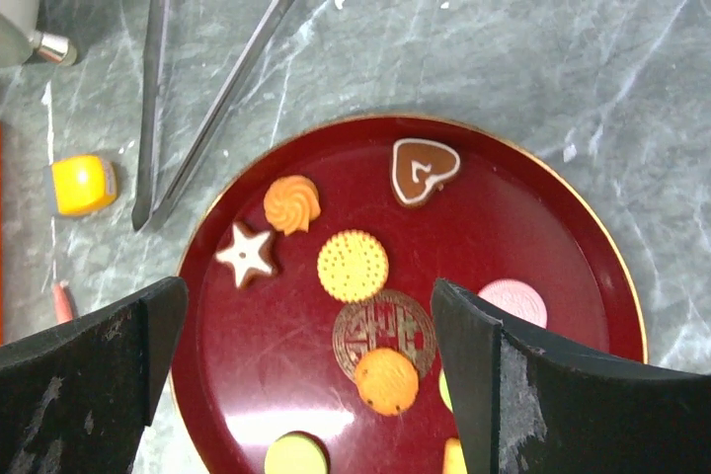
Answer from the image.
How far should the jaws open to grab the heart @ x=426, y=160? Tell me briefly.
Around 0.041 meters across.
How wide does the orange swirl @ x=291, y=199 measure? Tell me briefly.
Something like 0.040 meters.
